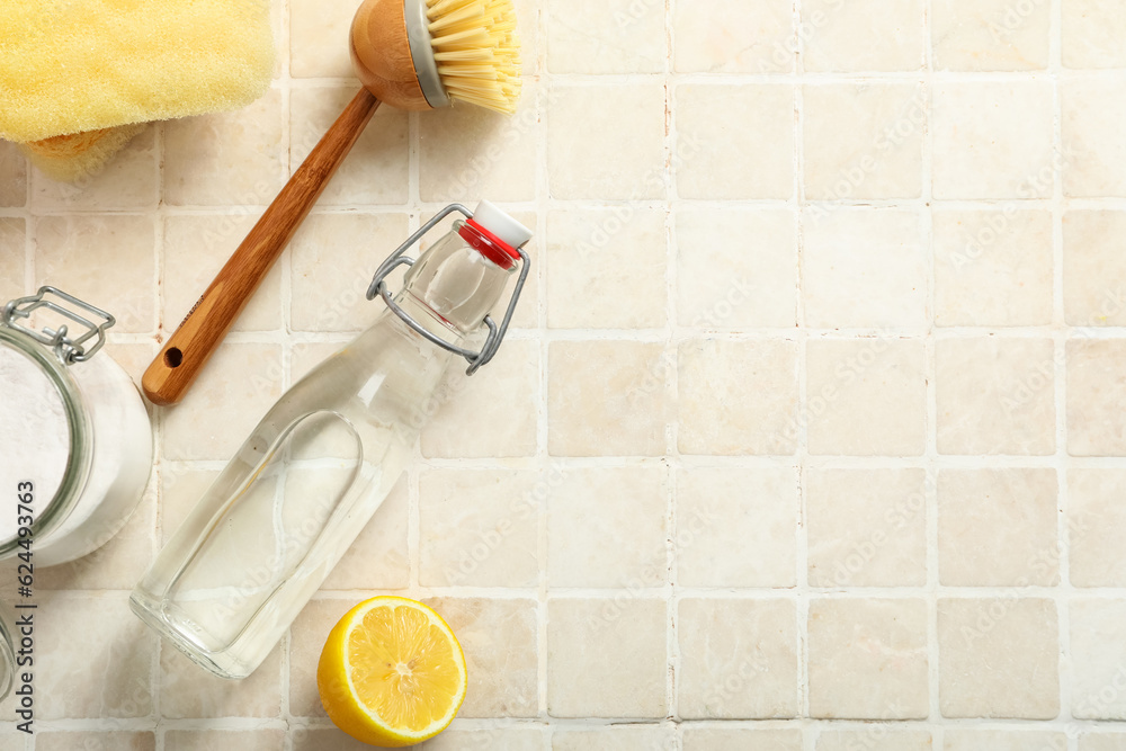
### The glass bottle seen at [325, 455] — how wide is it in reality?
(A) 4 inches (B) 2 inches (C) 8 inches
B

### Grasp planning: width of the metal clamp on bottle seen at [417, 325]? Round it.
2 inches.

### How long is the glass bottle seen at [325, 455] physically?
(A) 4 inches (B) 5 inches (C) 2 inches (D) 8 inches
D

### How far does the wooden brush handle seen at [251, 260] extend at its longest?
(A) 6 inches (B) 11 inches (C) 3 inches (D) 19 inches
A

